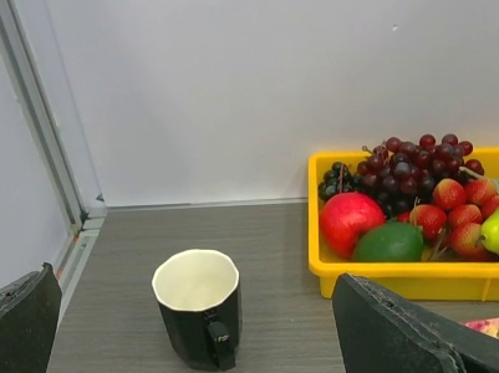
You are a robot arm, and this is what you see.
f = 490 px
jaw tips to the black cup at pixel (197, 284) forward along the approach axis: 20 centimeters
